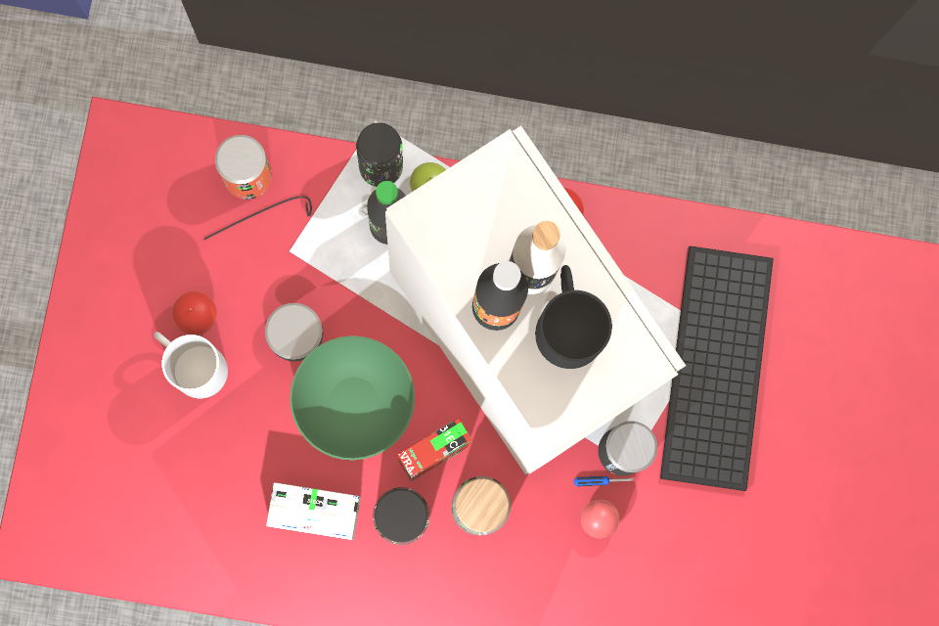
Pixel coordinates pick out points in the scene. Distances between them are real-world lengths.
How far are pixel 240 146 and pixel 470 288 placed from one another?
0.530 meters

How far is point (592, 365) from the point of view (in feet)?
6.451

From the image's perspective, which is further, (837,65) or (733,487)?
(837,65)

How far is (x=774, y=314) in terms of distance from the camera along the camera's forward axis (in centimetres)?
242.7

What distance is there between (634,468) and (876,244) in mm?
542

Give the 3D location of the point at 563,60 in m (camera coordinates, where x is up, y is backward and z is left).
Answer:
(0.478, -2.998, -0.178)

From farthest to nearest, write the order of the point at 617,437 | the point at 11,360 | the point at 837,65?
1. the point at 11,360
2. the point at 837,65
3. the point at 617,437

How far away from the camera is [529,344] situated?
6.454 ft

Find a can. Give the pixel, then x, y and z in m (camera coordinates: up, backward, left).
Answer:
[627, 448], at (-0.194, -2.277, -0.227)

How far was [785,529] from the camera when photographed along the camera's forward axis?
2379 mm

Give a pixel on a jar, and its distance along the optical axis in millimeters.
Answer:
[480, 506], 2256 millimeters

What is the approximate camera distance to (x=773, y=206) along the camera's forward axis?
3.283 meters

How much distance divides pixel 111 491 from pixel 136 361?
0.196 meters

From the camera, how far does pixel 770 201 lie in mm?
3284

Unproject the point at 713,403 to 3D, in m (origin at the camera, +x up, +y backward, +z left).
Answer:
(-0.136, -2.390, -0.367)

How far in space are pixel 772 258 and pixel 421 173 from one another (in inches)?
21.73

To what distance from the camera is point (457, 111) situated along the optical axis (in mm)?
3289

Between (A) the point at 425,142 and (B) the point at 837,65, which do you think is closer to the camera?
(B) the point at 837,65

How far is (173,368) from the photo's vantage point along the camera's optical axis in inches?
93.00
